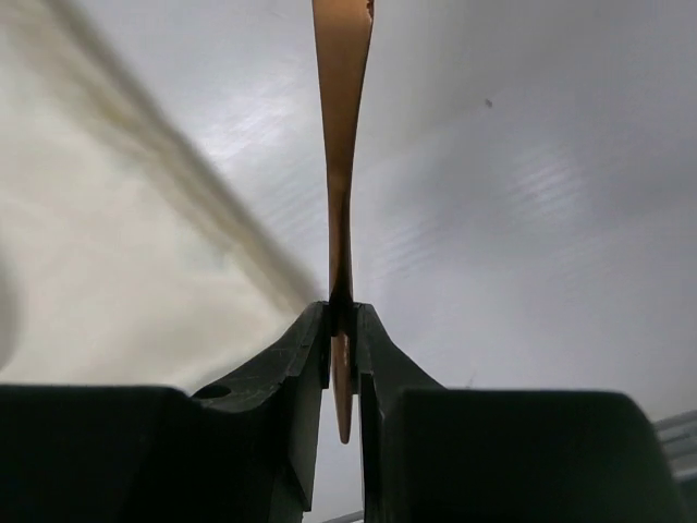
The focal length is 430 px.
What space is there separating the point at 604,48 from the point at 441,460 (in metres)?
0.187

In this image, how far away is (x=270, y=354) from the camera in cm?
9.7

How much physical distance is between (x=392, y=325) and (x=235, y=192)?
107 mm

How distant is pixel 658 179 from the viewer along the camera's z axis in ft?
0.612

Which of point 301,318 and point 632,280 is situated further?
point 632,280

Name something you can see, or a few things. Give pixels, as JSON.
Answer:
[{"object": "thin copper utensil", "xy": [340, 163]}]

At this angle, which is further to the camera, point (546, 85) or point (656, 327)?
point (656, 327)

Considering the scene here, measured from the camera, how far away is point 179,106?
185 mm

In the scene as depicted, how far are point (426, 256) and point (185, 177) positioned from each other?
0.392ft

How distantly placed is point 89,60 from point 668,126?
0.794 feet

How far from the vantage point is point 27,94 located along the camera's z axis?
17.9 cm

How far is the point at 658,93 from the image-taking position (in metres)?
0.170

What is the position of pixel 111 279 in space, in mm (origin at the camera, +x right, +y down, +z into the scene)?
(-131, 11, 224)

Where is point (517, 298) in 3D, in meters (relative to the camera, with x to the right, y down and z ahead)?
(0.082, 0.020, 0.220)

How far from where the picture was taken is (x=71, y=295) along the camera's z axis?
233mm

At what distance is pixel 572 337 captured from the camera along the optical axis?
230 mm

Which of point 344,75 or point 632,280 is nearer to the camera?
point 344,75

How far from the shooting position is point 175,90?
182mm
